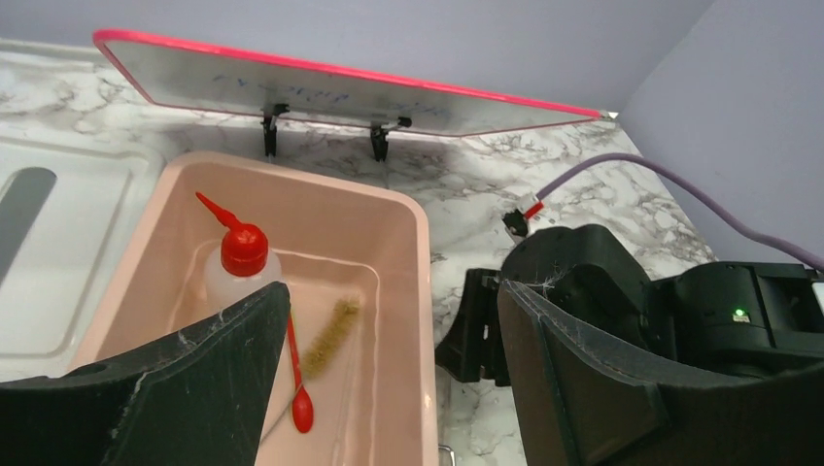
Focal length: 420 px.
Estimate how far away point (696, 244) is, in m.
0.763
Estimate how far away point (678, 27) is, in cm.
80.8
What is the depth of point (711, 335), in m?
0.237
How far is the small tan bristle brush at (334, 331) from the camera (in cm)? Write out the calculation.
True span ≈ 9.4 cm
Endpoints: (304, 378), (355, 300)
Span in the image = sqrt((355 - 304)^2 + (378 - 300)^2) = 93 px
Distance = focal length * true span / span in the image = 420 * 9.4 / 93 = 42.5 cm
